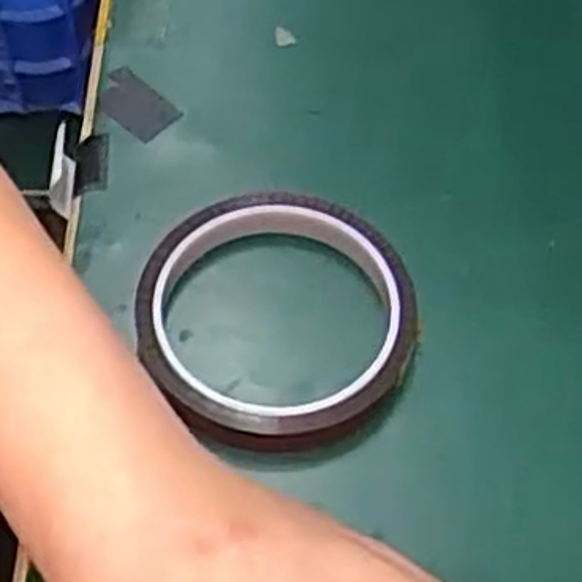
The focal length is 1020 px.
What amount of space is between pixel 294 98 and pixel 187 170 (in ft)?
0.188

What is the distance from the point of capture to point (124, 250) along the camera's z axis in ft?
1.203

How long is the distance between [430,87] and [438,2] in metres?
0.049

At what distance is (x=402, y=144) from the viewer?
40.3cm

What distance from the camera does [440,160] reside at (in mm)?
398

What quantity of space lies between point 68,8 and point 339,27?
0.237 m

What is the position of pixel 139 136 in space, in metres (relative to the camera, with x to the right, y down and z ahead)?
(-0.060, -0.061, 0.398)

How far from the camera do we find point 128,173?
1.269ft

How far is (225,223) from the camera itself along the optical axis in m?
0.363

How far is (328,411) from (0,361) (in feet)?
0.340

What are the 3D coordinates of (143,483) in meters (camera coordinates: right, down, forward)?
(-0.035, 0.045, 0.249)

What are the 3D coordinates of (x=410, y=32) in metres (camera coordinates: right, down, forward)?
(0.051, -0.111, 0.427)

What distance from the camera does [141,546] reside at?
23.9cm

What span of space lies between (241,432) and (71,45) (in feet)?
1.273

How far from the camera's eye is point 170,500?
0.247 metres

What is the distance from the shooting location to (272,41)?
433 millimetres

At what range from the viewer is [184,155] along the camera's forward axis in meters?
0.394
